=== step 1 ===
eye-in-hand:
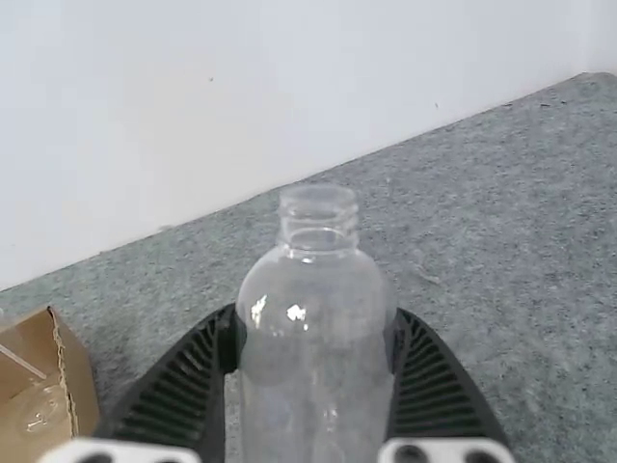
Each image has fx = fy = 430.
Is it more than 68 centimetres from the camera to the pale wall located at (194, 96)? no
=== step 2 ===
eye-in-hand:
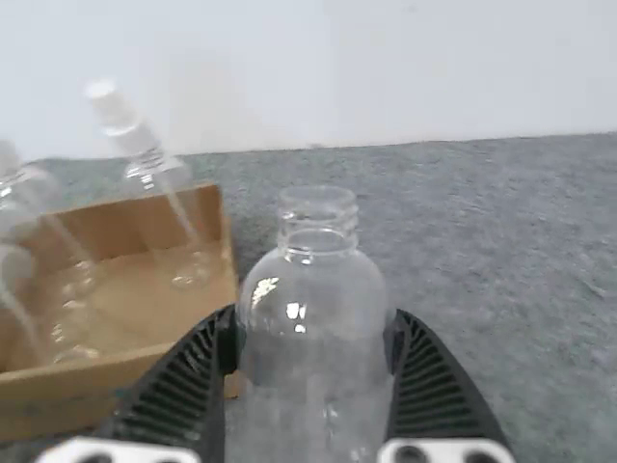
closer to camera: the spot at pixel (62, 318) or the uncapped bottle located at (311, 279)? the uncapped bottle located at (311, 279)
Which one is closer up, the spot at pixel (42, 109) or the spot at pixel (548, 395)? the spot at pixel (548, 395)
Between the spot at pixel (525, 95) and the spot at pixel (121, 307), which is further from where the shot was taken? the spot at pixel (525, 95)
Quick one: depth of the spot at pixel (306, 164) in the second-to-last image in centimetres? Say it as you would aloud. forty-nine centimetres
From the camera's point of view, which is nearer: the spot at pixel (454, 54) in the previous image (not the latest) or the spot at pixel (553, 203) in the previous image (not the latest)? the spot at pixel (553, 203) in the previous image (not the latest)
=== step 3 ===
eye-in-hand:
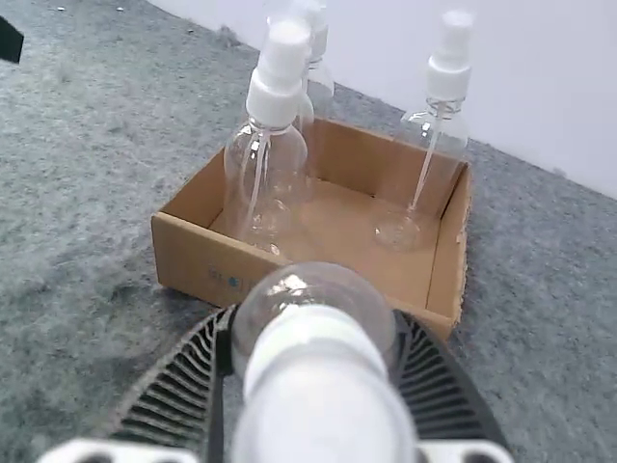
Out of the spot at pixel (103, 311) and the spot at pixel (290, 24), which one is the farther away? the spot at pixel (103, 311)
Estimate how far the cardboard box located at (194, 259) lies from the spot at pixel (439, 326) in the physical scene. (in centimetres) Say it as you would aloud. thirteen centimetres
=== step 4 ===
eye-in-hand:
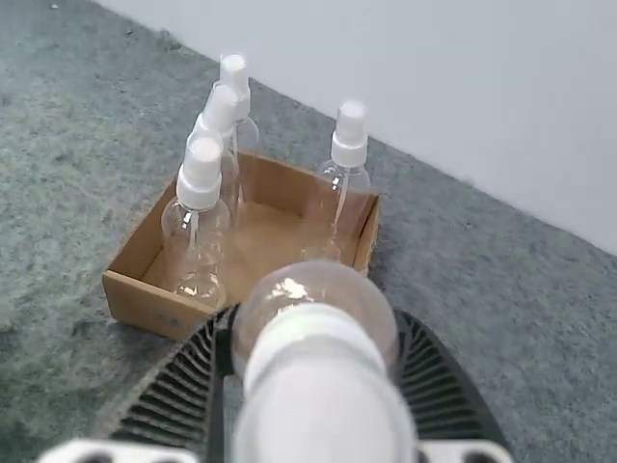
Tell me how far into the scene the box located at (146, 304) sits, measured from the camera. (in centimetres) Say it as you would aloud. twenty-seven centimetres
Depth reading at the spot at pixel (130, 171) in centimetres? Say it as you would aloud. forty centimetres
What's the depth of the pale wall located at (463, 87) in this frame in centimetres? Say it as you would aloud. forty-four centimetres
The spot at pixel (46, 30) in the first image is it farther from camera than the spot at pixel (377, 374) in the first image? yes
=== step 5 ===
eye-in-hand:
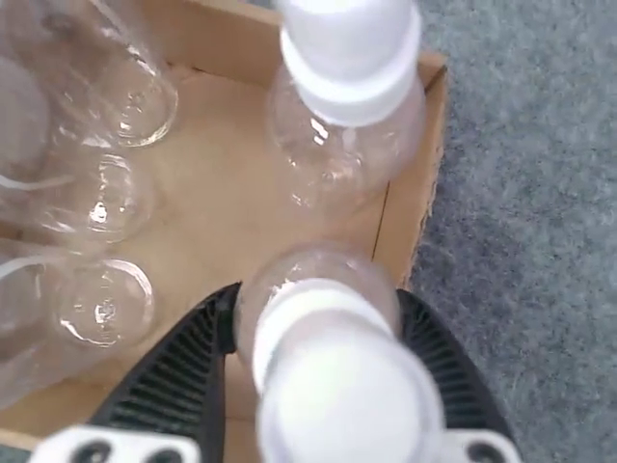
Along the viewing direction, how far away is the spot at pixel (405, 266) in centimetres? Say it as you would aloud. fifteen centimetres
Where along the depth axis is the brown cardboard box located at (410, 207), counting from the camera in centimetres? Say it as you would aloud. sixteen centimetres
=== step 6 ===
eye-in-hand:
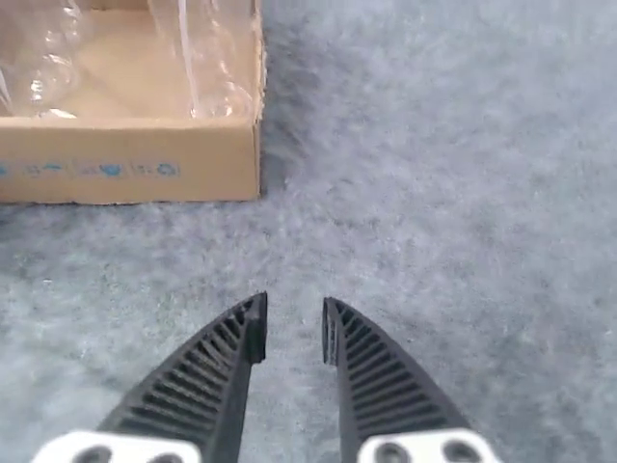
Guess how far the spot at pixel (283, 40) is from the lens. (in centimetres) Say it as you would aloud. twenty-nine centimetres
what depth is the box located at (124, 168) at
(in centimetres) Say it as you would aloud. nineteen centimetres
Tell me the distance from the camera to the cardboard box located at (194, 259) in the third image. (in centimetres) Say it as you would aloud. twenty-three centimetres
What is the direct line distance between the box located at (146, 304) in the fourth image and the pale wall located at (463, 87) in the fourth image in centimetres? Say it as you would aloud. thirty-six centimetres
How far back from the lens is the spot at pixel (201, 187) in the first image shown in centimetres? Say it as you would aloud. forty-seven centimetres
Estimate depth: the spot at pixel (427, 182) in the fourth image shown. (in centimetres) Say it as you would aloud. forty-eight centimetres
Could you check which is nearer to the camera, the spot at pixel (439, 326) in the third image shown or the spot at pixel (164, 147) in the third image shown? the spot at pixel (439, 326) in the third image shown
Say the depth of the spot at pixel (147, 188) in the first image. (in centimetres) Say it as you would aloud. forty-five centimetres
